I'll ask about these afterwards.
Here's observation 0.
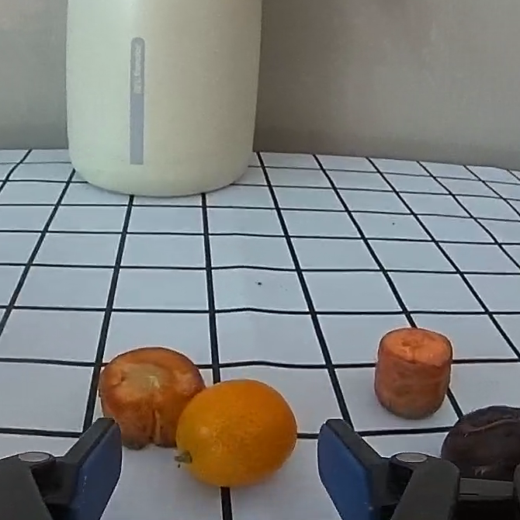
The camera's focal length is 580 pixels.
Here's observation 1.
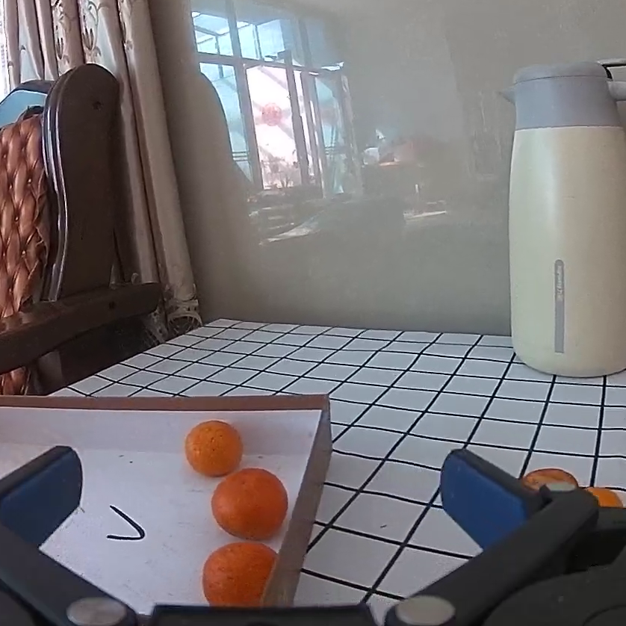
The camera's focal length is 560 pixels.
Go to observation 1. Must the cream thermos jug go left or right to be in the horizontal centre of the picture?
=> Left
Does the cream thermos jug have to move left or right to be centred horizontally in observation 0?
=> Right
